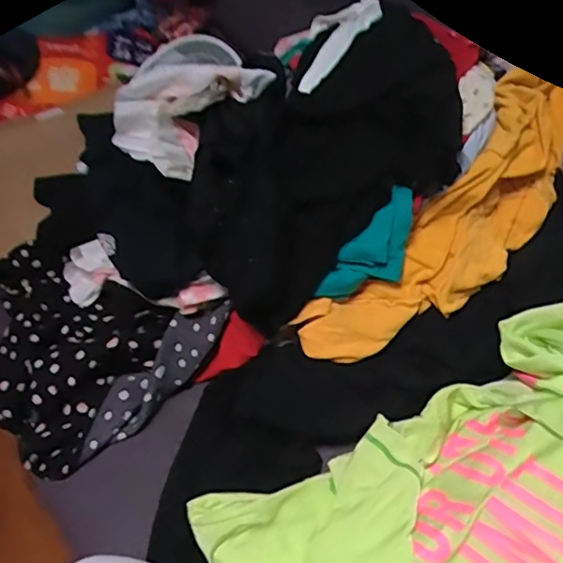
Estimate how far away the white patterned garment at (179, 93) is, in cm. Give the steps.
Edge pixels: (228, 44), (132, 158)
Actual size ≈ 18.8 cm
Size in pixels = √((228 − 132)² + (158 − 44)²) = 149 px
Focal length ≈ 560 px
Distance = focal length × actual size / size in pixels = 560 × 18.8 / 149 = 70.7 cm
